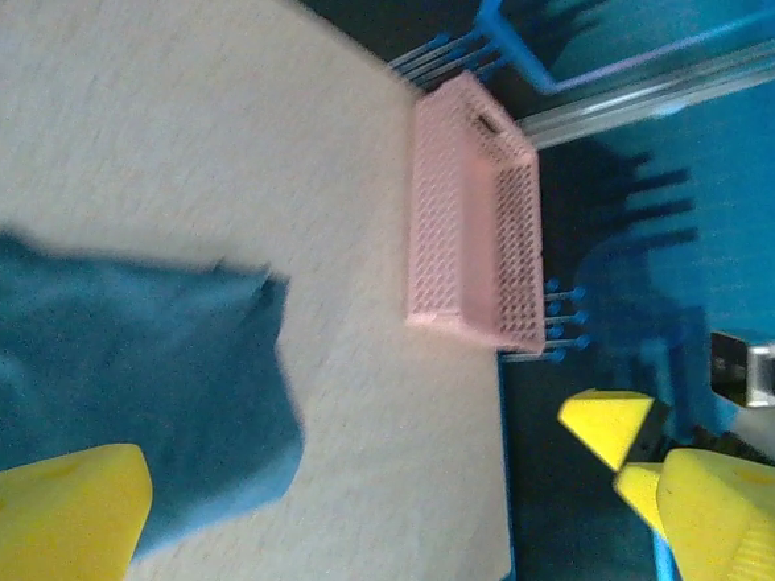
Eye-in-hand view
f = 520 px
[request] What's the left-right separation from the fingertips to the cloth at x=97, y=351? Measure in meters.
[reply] left by 0.187m
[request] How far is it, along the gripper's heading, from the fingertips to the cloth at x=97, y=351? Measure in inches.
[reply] ~7.4in
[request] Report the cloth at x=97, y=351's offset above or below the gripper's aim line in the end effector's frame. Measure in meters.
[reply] down by 0.106m
